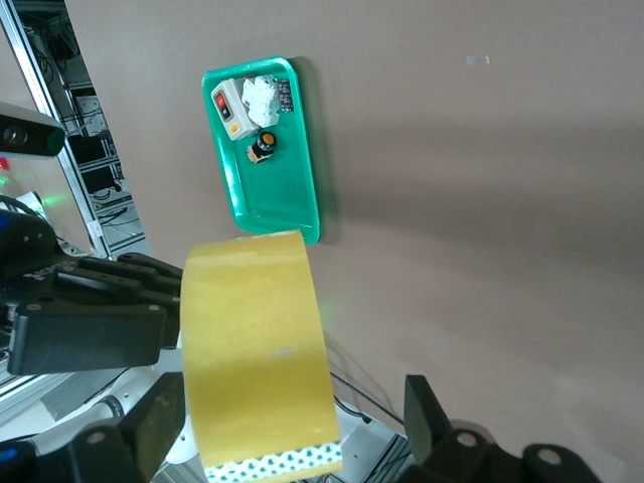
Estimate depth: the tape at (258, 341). Roughly 149 mm
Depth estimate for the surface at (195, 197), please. Roughly 1034 mm
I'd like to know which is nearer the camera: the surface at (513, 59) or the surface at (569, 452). The surface at (569, 452)
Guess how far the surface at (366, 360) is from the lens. Roughly 833 mm
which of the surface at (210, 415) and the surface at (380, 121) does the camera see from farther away The surface at (380, 121)
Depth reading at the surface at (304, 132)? Roughly 665 mm
